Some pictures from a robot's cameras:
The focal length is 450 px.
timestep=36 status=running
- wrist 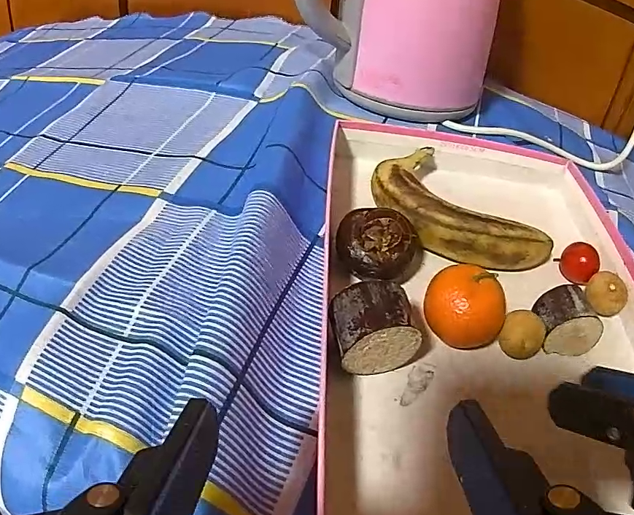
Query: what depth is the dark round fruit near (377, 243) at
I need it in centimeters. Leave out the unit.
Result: 22.1
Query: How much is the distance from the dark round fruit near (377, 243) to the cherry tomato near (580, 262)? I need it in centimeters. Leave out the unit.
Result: 12.6
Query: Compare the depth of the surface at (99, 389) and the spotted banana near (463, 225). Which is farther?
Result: spotted banana near (463, 225)
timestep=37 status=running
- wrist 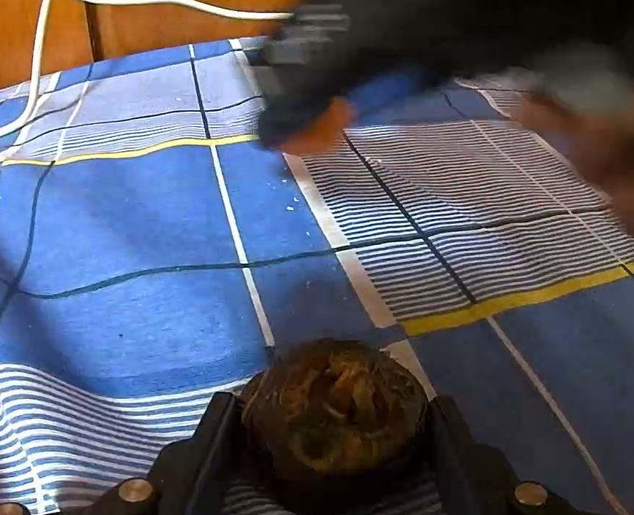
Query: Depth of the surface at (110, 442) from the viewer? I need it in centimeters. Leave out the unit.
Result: 10.5
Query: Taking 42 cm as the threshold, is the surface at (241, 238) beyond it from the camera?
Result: No.
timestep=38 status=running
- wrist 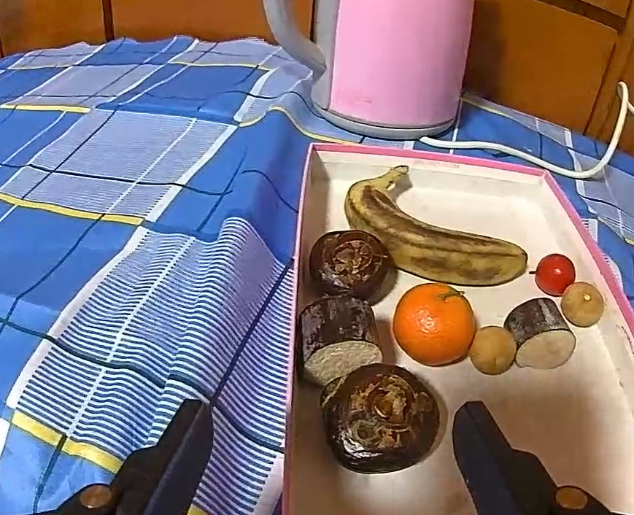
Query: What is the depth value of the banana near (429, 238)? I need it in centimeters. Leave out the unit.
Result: 24.1
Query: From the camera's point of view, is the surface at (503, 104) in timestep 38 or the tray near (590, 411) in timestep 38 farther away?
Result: surface at (503, 104) in timestep 38
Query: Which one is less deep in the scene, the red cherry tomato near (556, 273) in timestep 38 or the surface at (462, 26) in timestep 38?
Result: red cherry tomato near (556, 273) in timestep 38
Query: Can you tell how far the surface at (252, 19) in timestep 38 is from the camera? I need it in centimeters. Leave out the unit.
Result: 56.5
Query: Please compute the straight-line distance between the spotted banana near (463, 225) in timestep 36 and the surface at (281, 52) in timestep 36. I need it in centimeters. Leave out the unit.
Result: 31.3
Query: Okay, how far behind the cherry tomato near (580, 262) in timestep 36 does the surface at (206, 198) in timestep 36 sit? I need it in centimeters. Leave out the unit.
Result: 4.5
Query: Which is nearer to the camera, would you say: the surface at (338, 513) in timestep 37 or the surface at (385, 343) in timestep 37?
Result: surface at (338, 513) in timestep 37
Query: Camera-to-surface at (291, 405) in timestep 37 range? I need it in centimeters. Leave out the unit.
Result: 9.9
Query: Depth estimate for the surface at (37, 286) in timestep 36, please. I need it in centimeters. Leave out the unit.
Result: 20.8
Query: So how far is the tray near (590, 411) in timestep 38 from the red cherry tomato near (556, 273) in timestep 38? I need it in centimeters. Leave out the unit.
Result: 8.6
